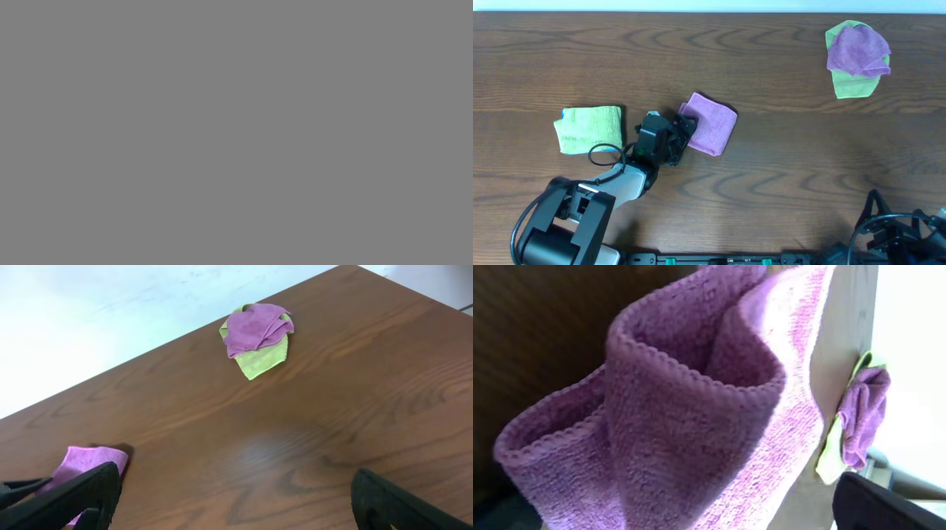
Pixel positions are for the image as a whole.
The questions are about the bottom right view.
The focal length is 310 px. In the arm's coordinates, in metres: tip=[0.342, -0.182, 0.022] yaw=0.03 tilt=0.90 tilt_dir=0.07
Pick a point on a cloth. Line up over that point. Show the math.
Cloth: pixel (699, 427)
Going straight down, the gripper lands at: (678, 489)
Error right in the picture ≈ -0.006 m (as if seen from straight overhead; perspective puts the point's pixel right of the landing spot)
Error up in the picture ≈ 0.029 m
Picture right, in the arm's axes = (cos(yaw), sin(yaw)) = (cos(0.03), sin(0.03)) = (1.000, 0.030)
Picture up, in the arm's axes = (-sin(yaw), cos(yaw)) = (-0.030, 1.000)
Move = error right · picture right + error up · picture up = -0.006 · (1.000, 0.030) + 0.029 · (-0.030, 1.000) = (-0.007, 0.029) m
Goal = tip + move = (0.342, -0.182) + (-0.007, 0.029) = (0.335, -0.153) m
Distance to move = √((-0.007)² + 0.029²) = 0.030 m
Lined up already (within 0.02 m)? 0.030 ≥ 0.02, so no
